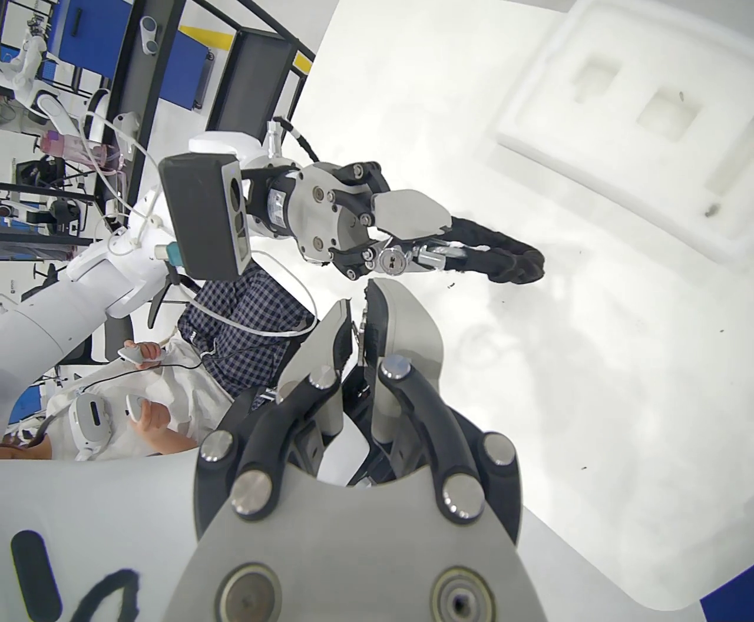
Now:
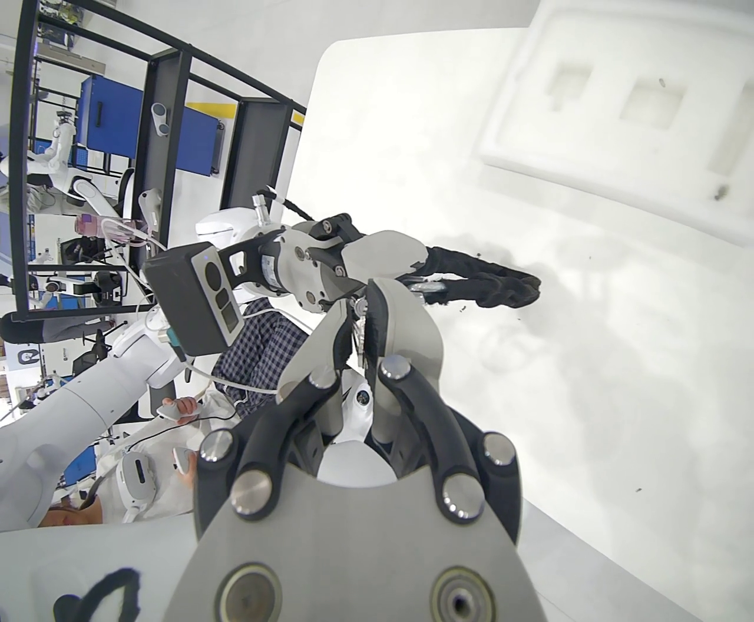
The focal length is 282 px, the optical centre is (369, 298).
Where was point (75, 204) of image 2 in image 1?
[37, 122]
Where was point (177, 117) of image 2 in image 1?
[169, 37]
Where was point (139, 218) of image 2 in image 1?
[112, 144]
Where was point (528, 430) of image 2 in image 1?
[494, 404]
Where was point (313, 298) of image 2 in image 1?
[320, 244]
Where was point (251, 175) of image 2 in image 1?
[241, 116]
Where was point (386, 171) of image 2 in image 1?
[395, 133]
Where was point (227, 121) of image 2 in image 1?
[218, 52]
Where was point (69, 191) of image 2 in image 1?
[32, 106]
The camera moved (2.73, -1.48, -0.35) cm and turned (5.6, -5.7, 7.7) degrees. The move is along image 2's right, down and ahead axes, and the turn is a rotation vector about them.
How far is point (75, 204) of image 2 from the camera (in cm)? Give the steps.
In image 1: (37, 122)
Lens distortion: too large to triangulate
Depth by eye: about 265.3 cm
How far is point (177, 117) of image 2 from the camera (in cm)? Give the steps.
In image 1: (169, 37)
Lens distortion: too large to triangulate
Depth by eye: about 73.1 cm
